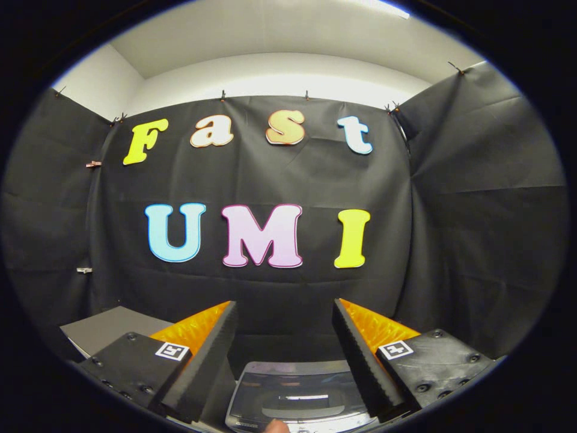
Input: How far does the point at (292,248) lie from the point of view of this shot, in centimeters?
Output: I'd estimate 70.3 centimeters.
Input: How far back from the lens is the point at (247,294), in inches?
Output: Its depth is about 26.4 inches.
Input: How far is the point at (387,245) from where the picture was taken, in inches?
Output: I'd estimate 28.7 inches.
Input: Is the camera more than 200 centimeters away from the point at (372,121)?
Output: no
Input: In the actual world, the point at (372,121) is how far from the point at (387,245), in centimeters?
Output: Approximately 71.9 centimeters.
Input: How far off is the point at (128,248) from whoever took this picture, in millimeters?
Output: The depth is 625 millimeters.
